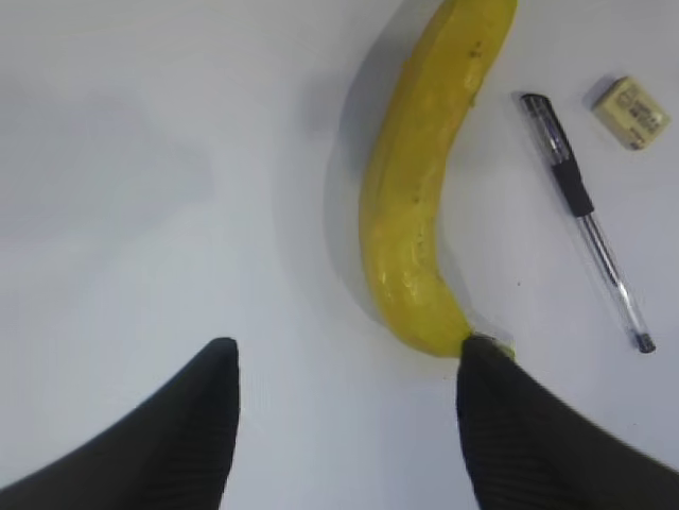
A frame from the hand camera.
From the camera's view, to which side is the yellow banana displaced from the gripper, left or right?

right

Which direction, right or left, would the yellow banana travel in this view if relocated farther from the gripper on the same side?

right

